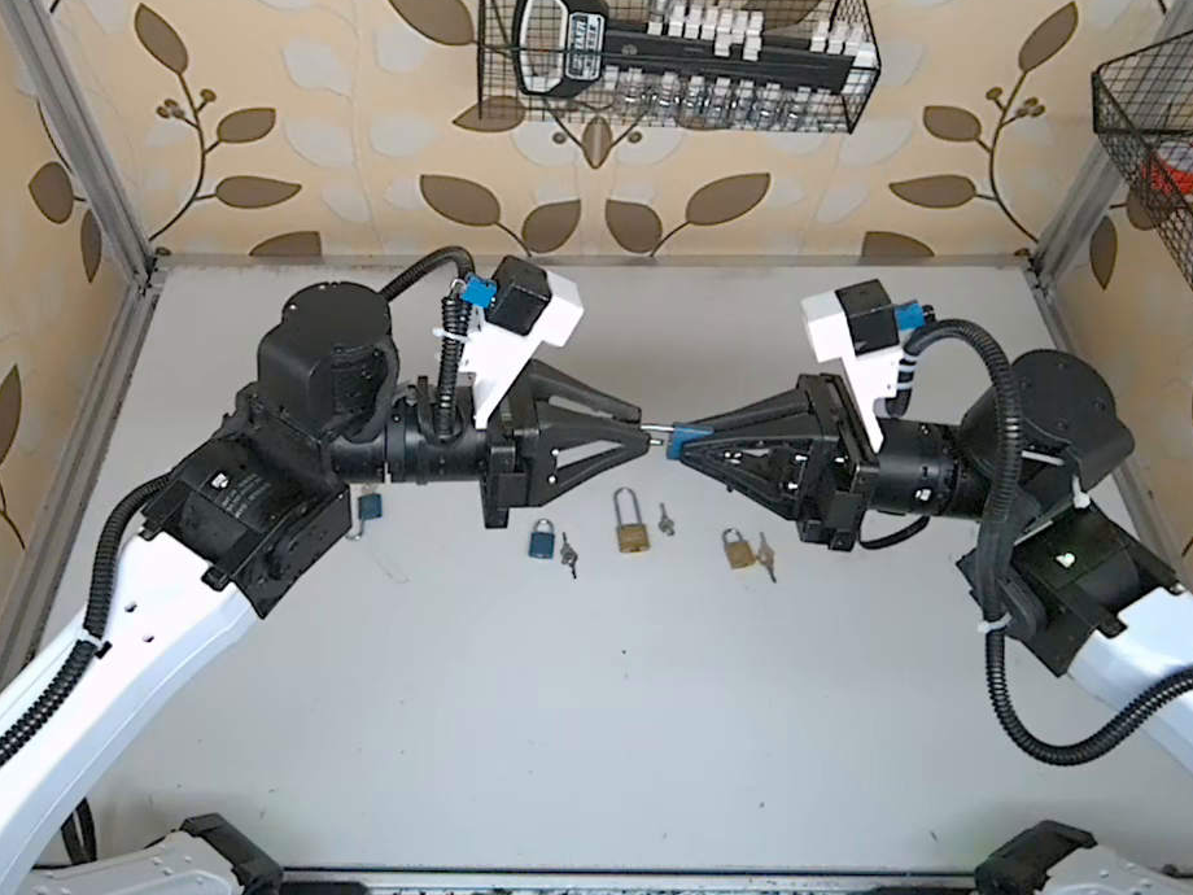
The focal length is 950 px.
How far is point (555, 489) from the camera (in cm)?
56.3
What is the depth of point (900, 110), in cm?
108.4
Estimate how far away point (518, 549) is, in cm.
97.5
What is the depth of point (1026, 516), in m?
0.517
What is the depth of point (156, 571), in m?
0.466
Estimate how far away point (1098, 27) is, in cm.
101.1
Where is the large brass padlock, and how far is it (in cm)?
(633, 536), 97.2 cm
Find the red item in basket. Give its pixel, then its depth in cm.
(1180, 166), 89.3 cm
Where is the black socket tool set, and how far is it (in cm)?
(687, 60), 84.7 cm
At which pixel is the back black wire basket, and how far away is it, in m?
(651, 18), 0.832 m
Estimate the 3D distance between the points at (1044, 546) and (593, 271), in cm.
77.6
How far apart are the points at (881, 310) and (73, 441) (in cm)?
95.7
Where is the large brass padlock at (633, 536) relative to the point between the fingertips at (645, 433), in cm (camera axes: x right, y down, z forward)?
3.3, 13.5, 39.0
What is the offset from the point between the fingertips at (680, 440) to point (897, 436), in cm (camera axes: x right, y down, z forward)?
12.5, -0.4, -1.9
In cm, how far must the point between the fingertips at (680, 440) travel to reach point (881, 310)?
14.0
